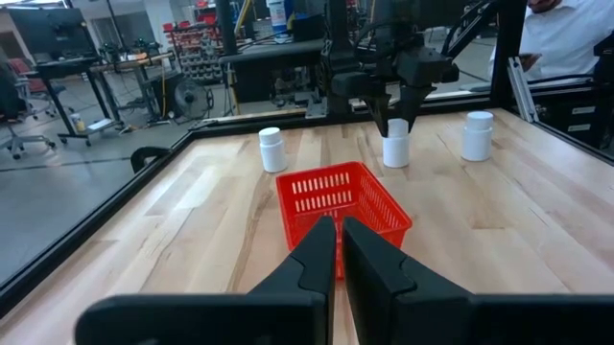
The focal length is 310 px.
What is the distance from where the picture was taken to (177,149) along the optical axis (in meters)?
0.691

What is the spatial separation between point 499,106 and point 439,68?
0.422 metres

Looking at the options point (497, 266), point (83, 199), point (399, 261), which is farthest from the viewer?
point (83, 199)

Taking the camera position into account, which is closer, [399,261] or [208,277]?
[399,261]

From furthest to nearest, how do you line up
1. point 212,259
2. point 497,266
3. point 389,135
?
point 389,135
point 212,259
point 497,266

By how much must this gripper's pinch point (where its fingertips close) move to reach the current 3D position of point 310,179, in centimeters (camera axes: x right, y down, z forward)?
(-0.9, -1.4, 29.6)

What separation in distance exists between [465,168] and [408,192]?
0.373ft

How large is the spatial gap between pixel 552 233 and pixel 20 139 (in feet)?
14.572

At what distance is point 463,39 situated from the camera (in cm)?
66.8

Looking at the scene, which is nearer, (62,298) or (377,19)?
(62,298)

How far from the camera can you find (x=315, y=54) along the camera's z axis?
1039 millimetres

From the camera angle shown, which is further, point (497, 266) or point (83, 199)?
point (83, 199)

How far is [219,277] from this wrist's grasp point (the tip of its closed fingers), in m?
0.281

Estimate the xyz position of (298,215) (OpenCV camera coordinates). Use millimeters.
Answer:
(-14, 51, 406)

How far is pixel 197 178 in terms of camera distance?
57.4 centimetres

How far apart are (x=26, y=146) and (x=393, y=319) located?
473.0 cm

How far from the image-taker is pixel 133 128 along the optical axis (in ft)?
11.542

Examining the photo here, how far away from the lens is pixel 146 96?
133.67 inches

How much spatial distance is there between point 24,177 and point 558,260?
3.701 meters

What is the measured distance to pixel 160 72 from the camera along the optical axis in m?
3.566

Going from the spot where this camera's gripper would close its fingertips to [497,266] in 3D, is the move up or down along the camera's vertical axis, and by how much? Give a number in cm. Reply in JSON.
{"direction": "down", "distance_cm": 7.4}

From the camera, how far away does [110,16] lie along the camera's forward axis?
3.551 metres

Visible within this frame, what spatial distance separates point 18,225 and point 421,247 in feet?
8.745

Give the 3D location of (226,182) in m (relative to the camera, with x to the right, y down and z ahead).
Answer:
(-0.145, 0.012, 0.544)

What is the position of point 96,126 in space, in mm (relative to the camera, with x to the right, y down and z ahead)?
(-2348, -547, 3388)

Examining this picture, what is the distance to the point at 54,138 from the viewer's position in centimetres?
346.8

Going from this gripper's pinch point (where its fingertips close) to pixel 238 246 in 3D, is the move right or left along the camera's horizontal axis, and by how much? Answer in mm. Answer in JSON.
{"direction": "left", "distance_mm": 99}
